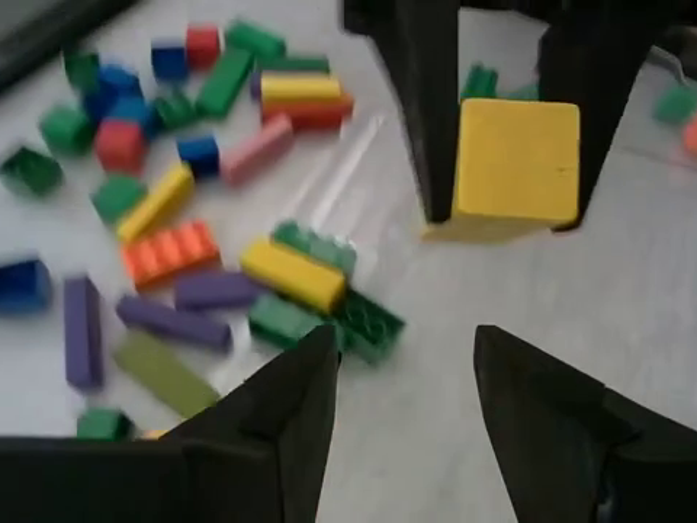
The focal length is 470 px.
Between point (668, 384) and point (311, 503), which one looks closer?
point (311, 503)

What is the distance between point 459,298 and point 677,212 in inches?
10.27

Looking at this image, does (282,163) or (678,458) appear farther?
(282,163)

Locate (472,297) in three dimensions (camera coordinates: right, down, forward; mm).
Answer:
(99, 28, 374)

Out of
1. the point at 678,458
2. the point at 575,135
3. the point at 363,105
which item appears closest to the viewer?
the point at 678,458

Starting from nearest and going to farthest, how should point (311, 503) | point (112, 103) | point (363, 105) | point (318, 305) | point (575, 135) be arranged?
point (311, 503) < point (575, 135) < point (318, 305) < point (112, 103) < point (363, 105)

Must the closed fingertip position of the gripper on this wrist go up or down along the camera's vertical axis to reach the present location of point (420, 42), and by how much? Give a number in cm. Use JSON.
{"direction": "up", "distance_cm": 7.7}

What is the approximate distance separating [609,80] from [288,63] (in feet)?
1.32

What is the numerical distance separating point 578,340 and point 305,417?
0.35 m

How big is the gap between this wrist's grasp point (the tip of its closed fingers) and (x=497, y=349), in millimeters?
27

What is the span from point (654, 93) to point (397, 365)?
0.48 metres

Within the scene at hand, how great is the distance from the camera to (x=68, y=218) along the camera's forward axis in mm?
365

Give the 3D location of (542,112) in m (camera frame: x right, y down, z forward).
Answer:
(0.050, -0.039, 0.122)

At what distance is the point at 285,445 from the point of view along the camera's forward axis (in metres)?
0.06

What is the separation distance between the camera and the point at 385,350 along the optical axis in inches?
12.89

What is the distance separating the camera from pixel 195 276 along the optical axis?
13.21 inches

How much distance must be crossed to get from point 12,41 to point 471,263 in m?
0.48

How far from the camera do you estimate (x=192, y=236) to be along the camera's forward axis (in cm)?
34.7

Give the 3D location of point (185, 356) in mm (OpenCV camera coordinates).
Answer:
(-111, 65, 318)

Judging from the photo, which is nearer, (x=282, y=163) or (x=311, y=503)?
(x=311, y=503)

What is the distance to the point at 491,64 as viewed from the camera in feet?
1.83

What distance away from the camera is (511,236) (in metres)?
0.15

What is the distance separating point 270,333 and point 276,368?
23.7 centimetres

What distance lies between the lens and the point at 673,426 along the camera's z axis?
6.3 centimetres

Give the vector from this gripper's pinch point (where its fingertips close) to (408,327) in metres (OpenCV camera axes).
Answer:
(0.035, 0.029, 0.244)

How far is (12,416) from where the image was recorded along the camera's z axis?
0.939ft

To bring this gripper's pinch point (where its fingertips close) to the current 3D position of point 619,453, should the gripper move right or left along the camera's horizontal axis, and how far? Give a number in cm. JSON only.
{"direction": "right", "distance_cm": 2.1}
